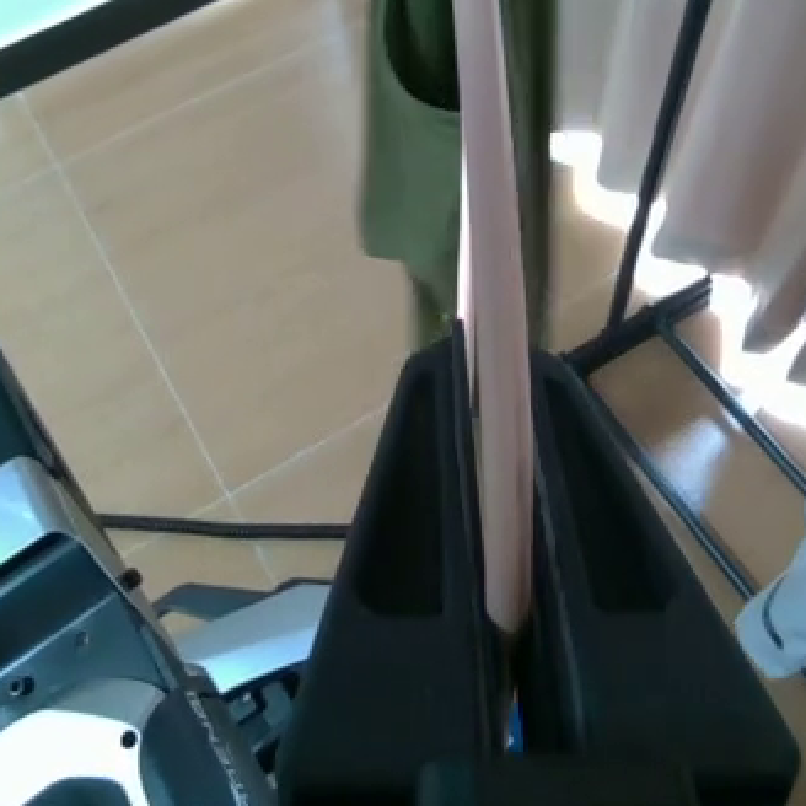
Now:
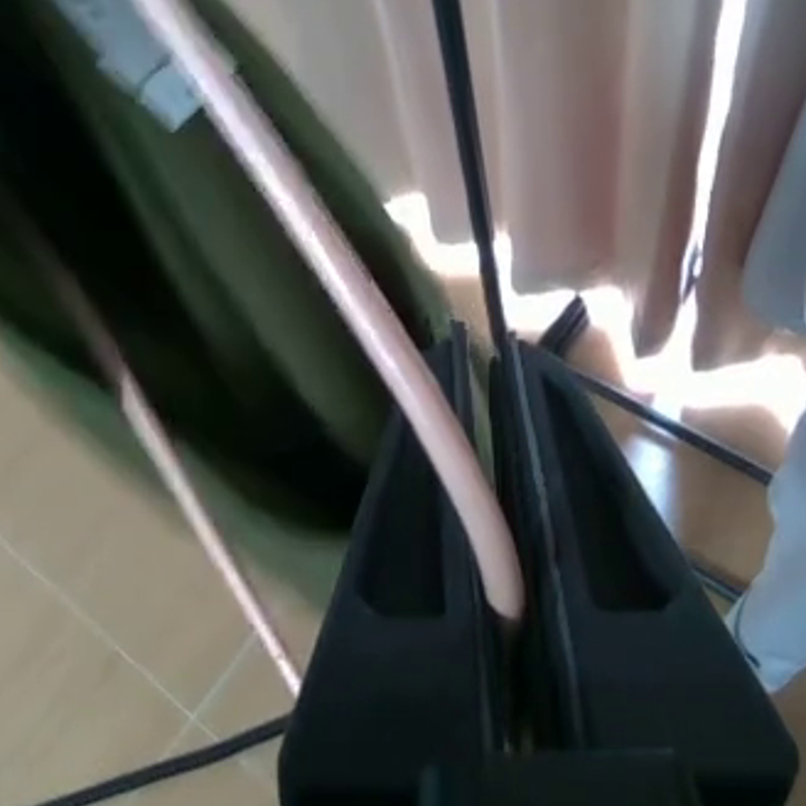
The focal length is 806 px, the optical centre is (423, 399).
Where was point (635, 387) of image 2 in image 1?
[728, 378]
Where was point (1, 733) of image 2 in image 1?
[64, 446]
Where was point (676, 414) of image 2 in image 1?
[754, 412]
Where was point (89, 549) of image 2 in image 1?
[193, 327]
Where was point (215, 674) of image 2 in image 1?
[259, 470]
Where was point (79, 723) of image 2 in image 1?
[131, 464]
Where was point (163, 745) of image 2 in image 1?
[194, 510]
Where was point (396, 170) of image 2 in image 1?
[593, 99]
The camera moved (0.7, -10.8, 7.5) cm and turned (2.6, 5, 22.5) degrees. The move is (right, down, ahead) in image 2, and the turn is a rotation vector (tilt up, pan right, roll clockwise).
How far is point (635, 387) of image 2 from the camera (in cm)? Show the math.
Match in image 1: (728, 378)
Lens distortion: small
Without the rotation = (728, 378) rotated by (-2.6, -5, -22.5) degrees = (628, 316)
Shift in y = 316 - 387 = -71 px
Pixels from centre = 316 - 399 = -83 px
Depth = (focal length × move down - pixels from centre × move ahead) / shift = (806 × (-10.8) - (-83) × 7.5) / (-71) = (-8704.8 - (-622.5)) / (-71) = -8082.3 / (-71) = 113.8 cm
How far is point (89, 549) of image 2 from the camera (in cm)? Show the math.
Match in image 1: (193, 327)
Lens distortion: small
Without the rotation = (193, 327) rotated by (-2.6, -5, -22.5) degrees = (113, 471)
Shift in y = 471 - 549 = -78 px
Pixels from centre = 471 - 399 = 72 px
Depth = (focal length × move down - pixels from centre × move ahead) / shift = (806 × (-10.8) - 72 × 7.5) / (-78) = (-8704.8 - 540) / (-78) = -9244.8 / (-78) = 118.5 cm
